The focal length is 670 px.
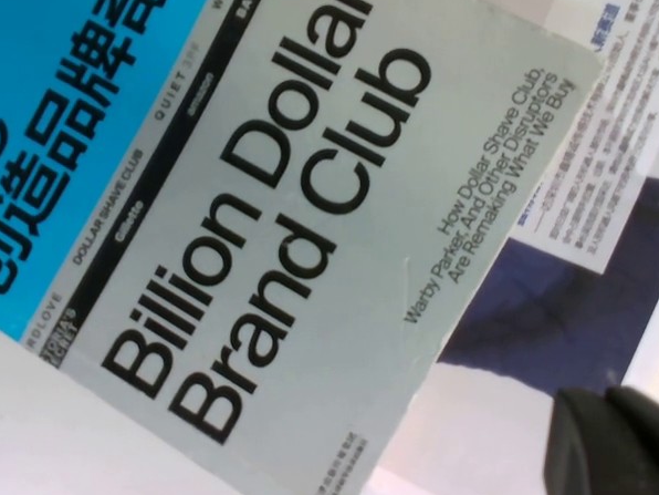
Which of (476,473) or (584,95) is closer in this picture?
(584,95)

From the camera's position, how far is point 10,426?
0.31 meters

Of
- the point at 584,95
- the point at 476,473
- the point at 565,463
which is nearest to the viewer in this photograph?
the point at 565,463

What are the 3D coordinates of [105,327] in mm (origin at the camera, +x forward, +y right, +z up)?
(228, -76, -27)

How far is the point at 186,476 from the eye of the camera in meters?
0.29

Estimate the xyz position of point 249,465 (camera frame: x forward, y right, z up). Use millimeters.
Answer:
(213, -25, -69)

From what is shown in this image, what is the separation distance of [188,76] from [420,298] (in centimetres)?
10.8

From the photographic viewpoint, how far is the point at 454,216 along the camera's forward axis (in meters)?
0.21

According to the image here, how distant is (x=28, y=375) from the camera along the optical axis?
30.8 cm

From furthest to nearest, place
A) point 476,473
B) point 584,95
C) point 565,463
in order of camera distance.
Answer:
point 476,473 → point 584,95 → point 565,463

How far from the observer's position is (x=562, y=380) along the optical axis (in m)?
0.23

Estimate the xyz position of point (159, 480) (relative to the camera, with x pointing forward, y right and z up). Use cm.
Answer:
(29.5, -7.4, -10.2)

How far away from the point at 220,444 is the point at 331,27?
14.0 centimetres

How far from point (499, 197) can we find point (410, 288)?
39mm

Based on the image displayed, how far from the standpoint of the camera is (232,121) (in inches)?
8.89

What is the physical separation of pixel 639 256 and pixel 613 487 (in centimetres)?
15.8

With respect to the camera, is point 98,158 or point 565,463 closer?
point 565,463

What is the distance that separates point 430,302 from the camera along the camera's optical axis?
0.684 feet

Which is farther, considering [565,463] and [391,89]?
[391,89]

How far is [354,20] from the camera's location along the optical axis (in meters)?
0.22

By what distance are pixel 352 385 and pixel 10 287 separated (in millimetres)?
125

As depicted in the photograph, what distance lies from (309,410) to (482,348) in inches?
2.52

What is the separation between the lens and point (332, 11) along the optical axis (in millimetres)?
222
